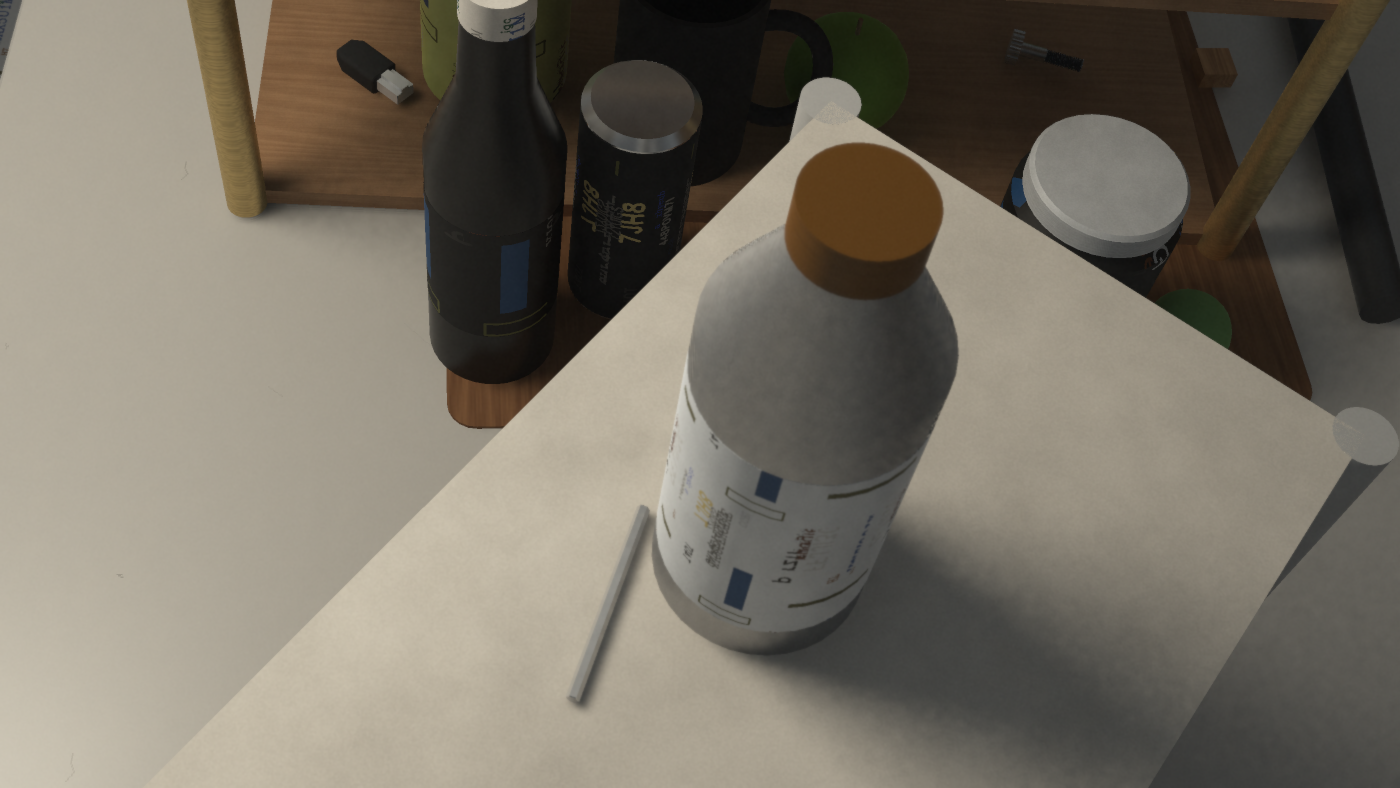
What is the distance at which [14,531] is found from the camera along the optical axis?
737 millimetres

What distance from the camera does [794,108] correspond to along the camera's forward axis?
851mm

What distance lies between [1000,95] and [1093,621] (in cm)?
51.5

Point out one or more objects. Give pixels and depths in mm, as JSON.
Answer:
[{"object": "plug", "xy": [373, 70], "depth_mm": 869}, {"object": "block", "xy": [1213, 67], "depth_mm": 955}]

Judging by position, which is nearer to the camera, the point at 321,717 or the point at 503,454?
the point at 321,717

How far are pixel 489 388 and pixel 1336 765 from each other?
419 millimetres

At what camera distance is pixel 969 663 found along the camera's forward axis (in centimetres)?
45.5

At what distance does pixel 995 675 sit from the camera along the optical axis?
0.454 meters

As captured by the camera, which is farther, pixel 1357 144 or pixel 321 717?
pixel 1357 144

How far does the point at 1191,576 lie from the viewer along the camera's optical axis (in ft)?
1.566

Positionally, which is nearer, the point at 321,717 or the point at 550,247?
the point at 321,717

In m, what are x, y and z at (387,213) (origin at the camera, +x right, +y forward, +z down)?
(-0.157, 0.851, -0.091)

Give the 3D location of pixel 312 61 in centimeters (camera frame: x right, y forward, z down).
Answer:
(-20.3, 88.4, -17.4)

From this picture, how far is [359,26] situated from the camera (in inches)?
35.45

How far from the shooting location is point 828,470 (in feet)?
1.202

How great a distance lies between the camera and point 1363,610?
0.791 meters

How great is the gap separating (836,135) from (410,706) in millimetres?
235

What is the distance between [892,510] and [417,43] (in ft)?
1.882
